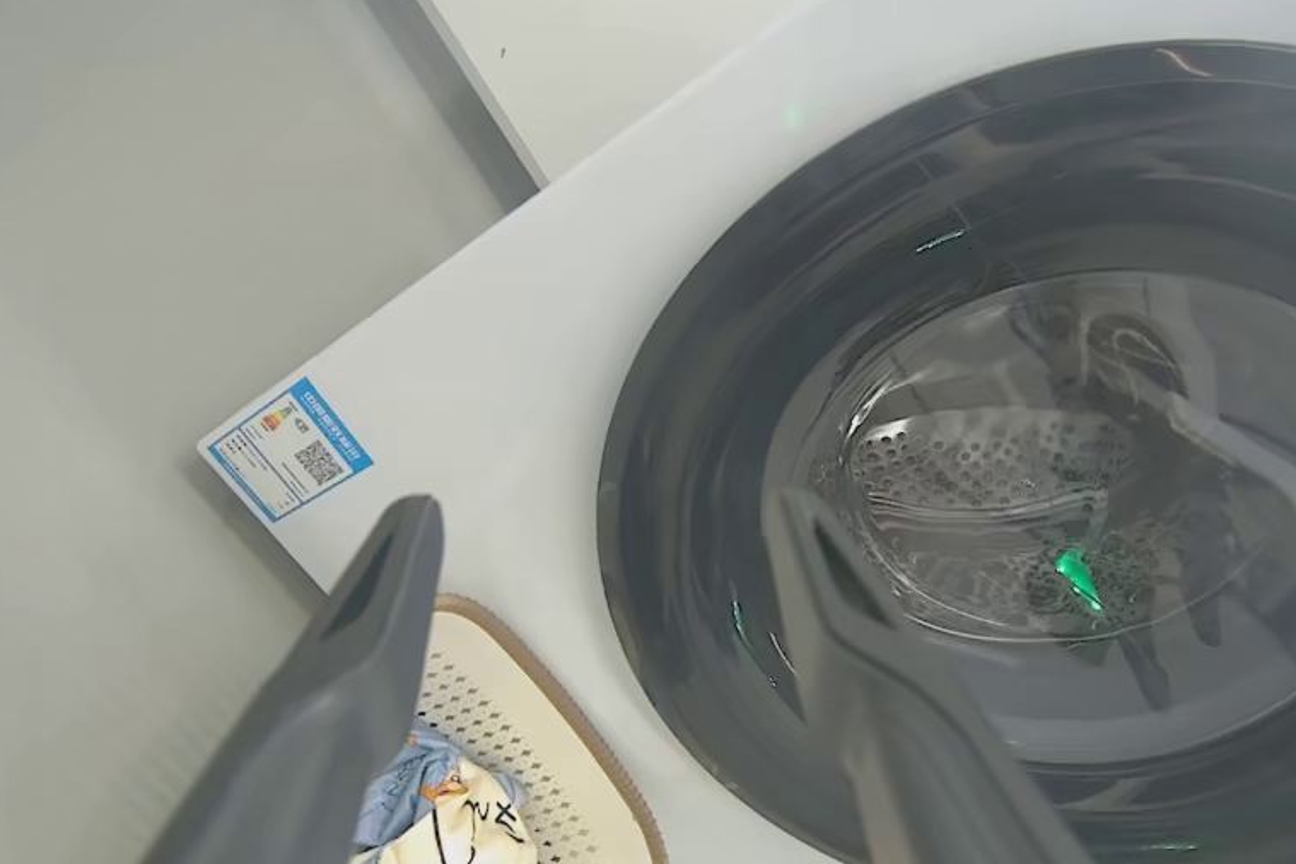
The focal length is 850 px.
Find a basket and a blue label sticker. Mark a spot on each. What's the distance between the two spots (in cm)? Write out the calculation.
Basket: at (494, 699), depth ≈ 54.7 cm
Blue label sticker: at (289, 451), depth ≈ 51.5 cm
Offset across the image ≈ 20.3 cm
Depth offset = 54.7 − 51.5 = 3.2 cm
Straight-line distance = √(offset across the image² + depth offset²) = √(20.3² + 3.2²) = 20.6 cm
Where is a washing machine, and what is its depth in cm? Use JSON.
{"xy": [1131, 260], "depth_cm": 35.6}
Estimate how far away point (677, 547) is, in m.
0.437
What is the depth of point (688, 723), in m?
0.485
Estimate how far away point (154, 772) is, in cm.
45.9
